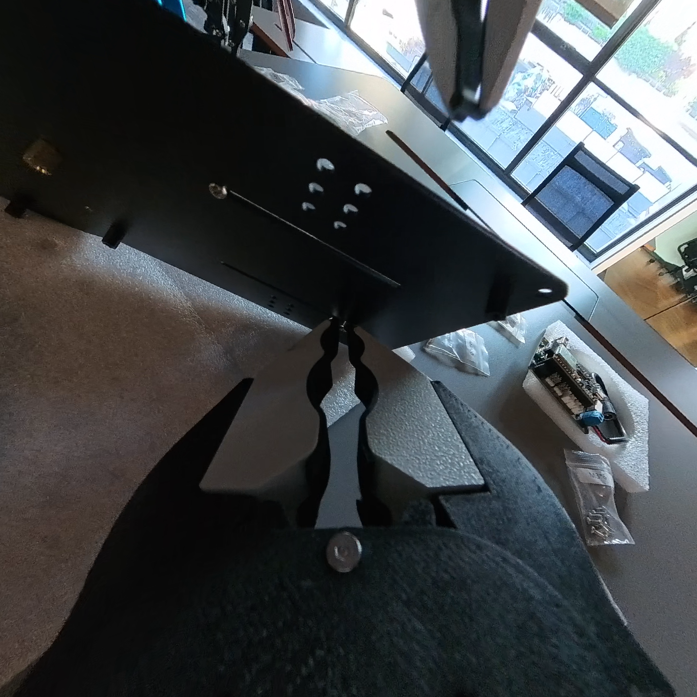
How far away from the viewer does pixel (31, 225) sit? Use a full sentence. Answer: Along the camera's viewing axis, pixel (31, 225) is 14.9 centimeters out.
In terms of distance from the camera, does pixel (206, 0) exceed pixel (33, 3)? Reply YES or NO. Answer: YES
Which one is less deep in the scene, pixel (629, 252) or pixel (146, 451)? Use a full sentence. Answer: Weighing pixel (629, 252) against pixel (146, 451) for camera distance, the nearer is pixel (146, 451).
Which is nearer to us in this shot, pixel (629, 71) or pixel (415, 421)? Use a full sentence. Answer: In the depth comparison of pixel (629, 71) and pixel (415, 421), the closer one is pixel (415, 421).
